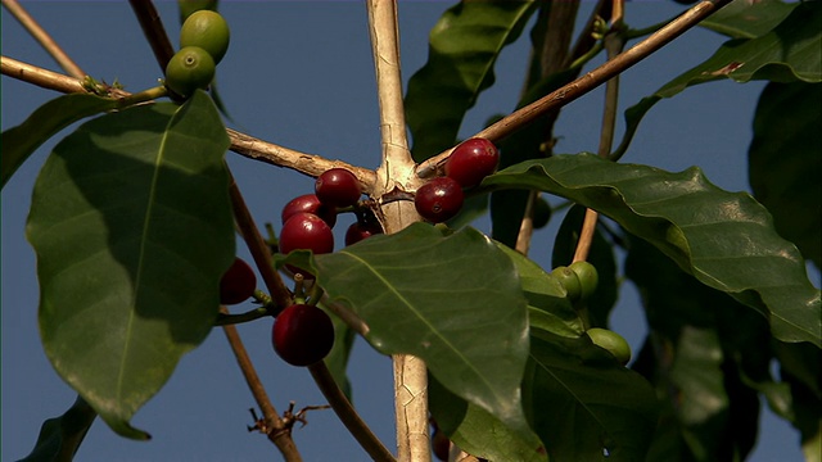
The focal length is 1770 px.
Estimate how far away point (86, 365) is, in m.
0.341
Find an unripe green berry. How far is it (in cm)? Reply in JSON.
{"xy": [206, 34], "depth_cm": 40.5}
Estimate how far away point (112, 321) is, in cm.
34.8
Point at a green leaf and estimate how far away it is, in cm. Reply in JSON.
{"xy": [132, 250], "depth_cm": 35.9}
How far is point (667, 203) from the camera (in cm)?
43.9
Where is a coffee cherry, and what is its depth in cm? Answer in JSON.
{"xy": [302, 335], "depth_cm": 37.7}
